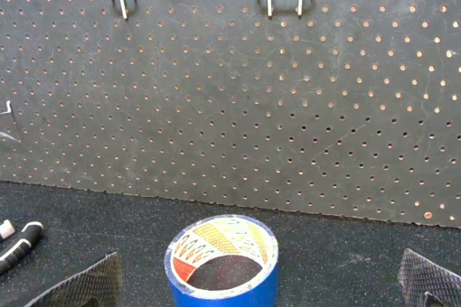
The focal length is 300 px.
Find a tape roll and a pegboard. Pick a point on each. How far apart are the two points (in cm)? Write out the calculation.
Tape roll: pixel (221, 265), depth ≈ 28.9 cm
Pegboard: pixel (360, 110), depth ≈ 29.6 cm
Offset across the image ≈ 20.5 cm
Depth offset = 29.6 - 28.9 = 0.7 cm
Straight-line distance = √(offset across the image² + depth offset²) = √(20.5² + 0.7²) = 20.5 cm
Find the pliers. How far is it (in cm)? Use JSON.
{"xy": [1, 264], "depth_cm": 28.5}
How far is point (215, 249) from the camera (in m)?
0.29
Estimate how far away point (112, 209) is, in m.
0.37
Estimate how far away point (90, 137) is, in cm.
37.2
